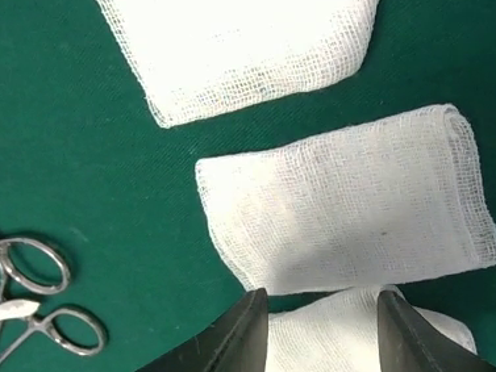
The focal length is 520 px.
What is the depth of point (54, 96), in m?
0.137
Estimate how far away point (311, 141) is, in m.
0.126
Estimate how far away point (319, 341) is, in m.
0.162
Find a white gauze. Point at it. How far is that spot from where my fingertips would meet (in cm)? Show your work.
Where the fingertips would meet: pixel (321, 303), depth: about 14.9 cm
White gauze: pixel (375, 203), depth: about 13.2 cm
Forward = object depth - fingertip depth = 13.2 - 14.9 = -1.7 cm
Right of the fingertips: about 1.4 cm
Down from the fingertips: about -2.7 cm
Straight-line distance = sqrt(forward^2 + right^2 + down^2) = sqrt((-1.7)^2 + 1.4^2 + (-2.7)^2) = 3.5 cm
